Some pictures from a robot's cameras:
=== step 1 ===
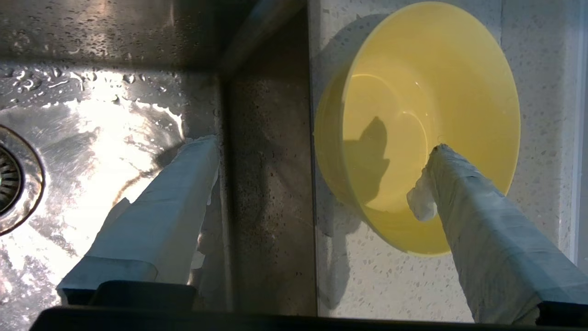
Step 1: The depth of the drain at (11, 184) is 11.6 inches.
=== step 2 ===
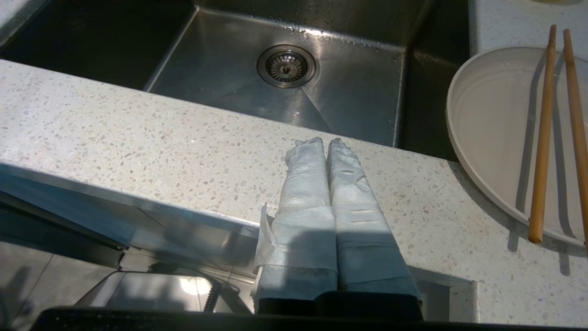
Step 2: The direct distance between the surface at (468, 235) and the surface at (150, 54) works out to 23.5 inches.
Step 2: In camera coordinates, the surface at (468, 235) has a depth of 9.7 inches.
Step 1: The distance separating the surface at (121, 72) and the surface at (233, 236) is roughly 8.9 inches.
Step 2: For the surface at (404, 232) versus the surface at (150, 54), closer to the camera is the surface at (404, 232).
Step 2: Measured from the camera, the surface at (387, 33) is 24.3 inches away.
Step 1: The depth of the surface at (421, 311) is 8.5 inches.
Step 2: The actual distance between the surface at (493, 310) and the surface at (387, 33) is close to 21.9 inches.
